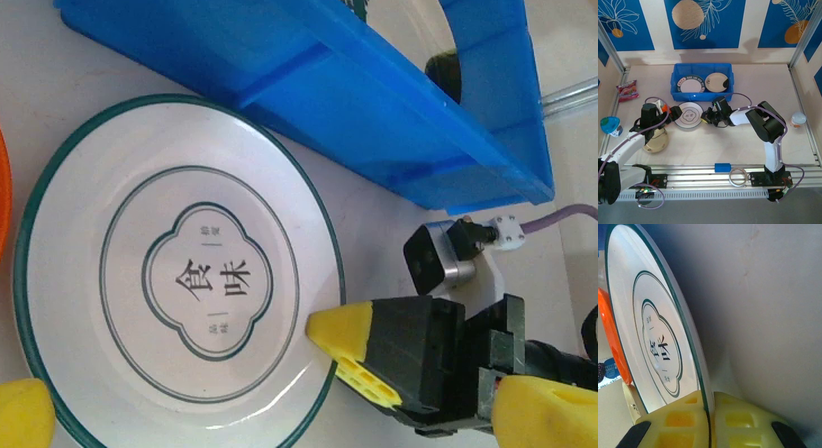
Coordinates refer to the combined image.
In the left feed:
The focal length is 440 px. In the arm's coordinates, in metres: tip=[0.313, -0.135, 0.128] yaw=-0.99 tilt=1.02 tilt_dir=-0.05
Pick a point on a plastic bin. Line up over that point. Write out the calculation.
Plastic bin: pixel (241, 46)
Going straight down, the gripper lands at: (84, 390)
Error right in the picture ≈ 0.037 m
Error up in the picture ≈ 0.147 m
Picture right, in the arm's axes = (cos(yaw), sin(yaw)) = (cos(-0.99), sin(-0.99)) = (0.549, -0.836)
Picture up, in the arm's axes = (-sin(yaw), cos(yaw)) = (0.836, 0.549)
Move = error right × picture right + error up × picture up = 0.037 × (0.549, -0.836) + 0.147 × (0.836, 0.549) = (0.143, 0.050) m
Goal = tip + move = (0.313, -0.135) + (0.143, 0.050) = (0.456, -0.085) m
Distance to move = √(0.143² + 0.050²) = 0.151 m
Lined up before the move (within 0.02 m)? 0.151 ≥ 0.02, so no
